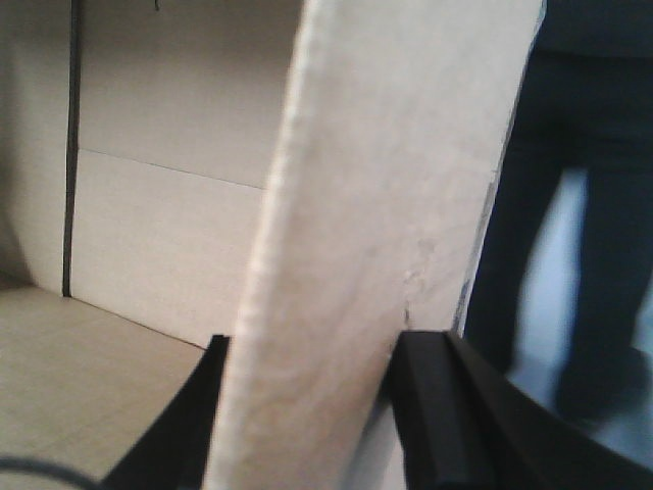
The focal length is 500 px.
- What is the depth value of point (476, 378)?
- 9.0cm.
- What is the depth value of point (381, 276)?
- 9.7cm.
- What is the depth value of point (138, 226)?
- 39.4cm.
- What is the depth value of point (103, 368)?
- 33.4cm.
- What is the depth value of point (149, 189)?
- 38.8cm.
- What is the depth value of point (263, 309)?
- 6.4cm.
